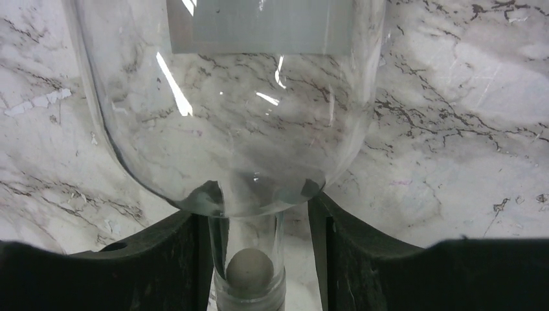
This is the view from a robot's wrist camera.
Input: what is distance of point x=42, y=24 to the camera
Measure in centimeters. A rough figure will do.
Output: I'd say 16 cm.
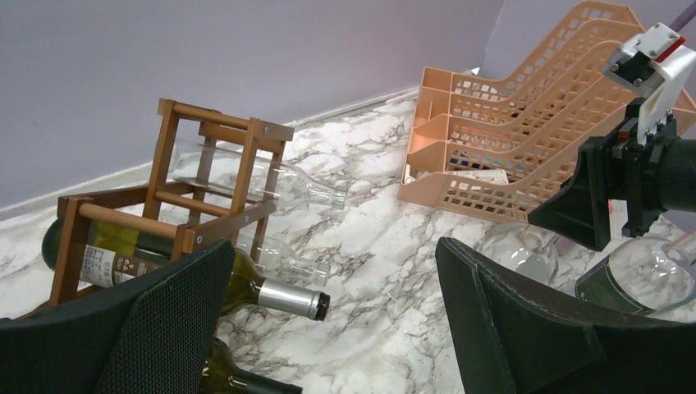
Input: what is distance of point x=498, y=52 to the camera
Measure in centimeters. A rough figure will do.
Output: I'd say 94 cm.
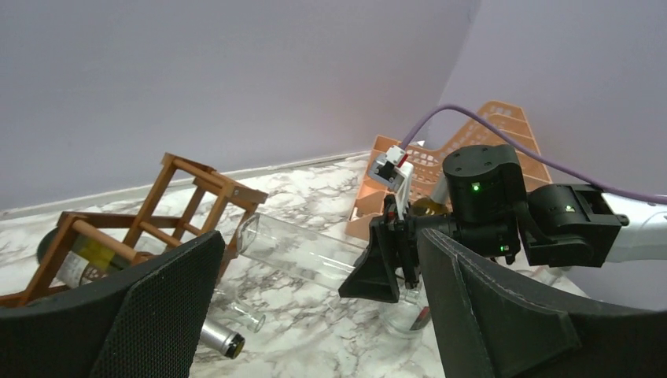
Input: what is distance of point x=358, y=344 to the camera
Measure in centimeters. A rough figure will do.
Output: I'd say 59 cm.
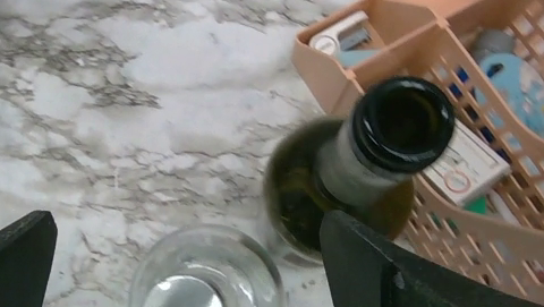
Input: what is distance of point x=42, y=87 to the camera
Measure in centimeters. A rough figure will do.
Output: I'd say 44 cm.
